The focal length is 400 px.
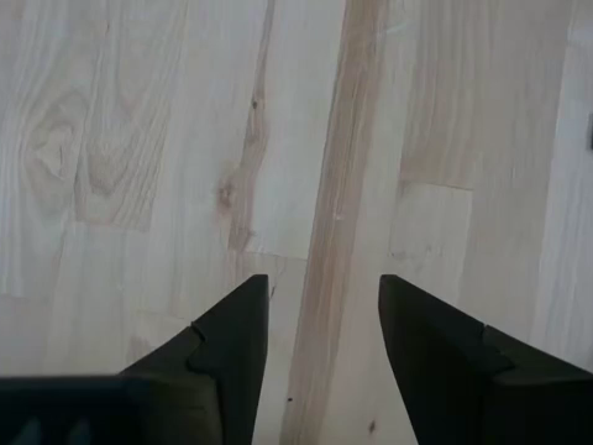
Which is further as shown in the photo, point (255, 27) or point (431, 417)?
point (255, 27)

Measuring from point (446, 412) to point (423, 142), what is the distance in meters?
0.20

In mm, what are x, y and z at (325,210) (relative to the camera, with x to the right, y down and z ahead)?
(17, -7, 236)

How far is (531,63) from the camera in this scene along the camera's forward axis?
0.817 feet

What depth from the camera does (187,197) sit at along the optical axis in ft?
0.76

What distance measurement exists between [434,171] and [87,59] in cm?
21.5

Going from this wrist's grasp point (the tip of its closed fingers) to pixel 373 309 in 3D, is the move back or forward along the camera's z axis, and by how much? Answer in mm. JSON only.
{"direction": "forward", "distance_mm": 126}

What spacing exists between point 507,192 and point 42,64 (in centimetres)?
28.6

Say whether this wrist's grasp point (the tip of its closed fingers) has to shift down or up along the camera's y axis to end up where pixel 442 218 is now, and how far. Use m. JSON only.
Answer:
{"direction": "up", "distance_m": 0.023}

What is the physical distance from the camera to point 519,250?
243 millimetres

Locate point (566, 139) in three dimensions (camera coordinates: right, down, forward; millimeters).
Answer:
(167, -52, 248)

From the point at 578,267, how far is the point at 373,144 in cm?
14.8

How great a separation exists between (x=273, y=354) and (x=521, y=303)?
152 mm

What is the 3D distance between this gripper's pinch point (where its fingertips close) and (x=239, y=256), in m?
0.13

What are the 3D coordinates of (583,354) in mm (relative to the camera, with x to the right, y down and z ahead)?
(175, 80, 243)

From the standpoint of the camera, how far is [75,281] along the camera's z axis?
225mm

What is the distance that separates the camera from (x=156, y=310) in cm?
22.7

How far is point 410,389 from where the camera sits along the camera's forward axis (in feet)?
0.28

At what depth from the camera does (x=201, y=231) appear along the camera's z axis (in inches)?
9.09

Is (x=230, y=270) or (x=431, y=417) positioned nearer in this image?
(x=431, y=417)

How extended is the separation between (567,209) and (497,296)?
0.07m

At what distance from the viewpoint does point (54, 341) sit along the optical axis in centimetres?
22.3

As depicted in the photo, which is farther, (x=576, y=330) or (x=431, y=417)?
(x=576, y=330)

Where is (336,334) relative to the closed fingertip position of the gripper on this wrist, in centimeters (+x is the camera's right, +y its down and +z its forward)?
(1.5, 4.5, 12.4)

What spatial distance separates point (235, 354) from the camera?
0.07 meters
